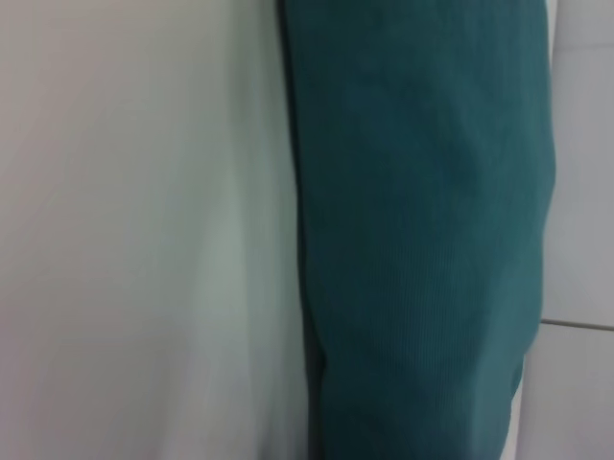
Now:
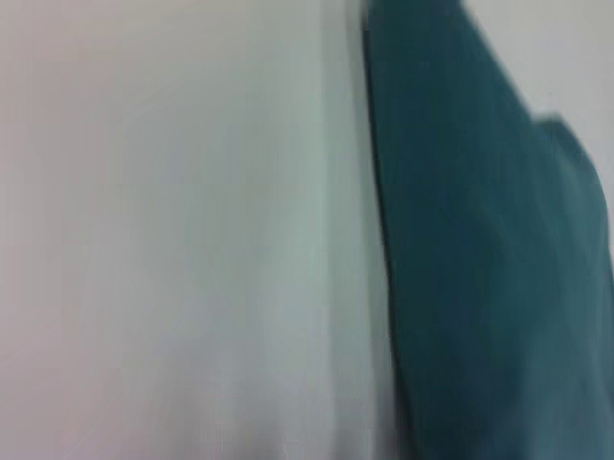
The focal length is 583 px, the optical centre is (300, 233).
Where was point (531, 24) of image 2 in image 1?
out of view
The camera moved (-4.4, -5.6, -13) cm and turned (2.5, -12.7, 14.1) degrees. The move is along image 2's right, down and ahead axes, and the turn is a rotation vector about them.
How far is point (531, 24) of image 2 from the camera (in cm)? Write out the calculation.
Same point in image 1: out of view, so can't triangulate
Estimated depth ≈ 46.7 cm
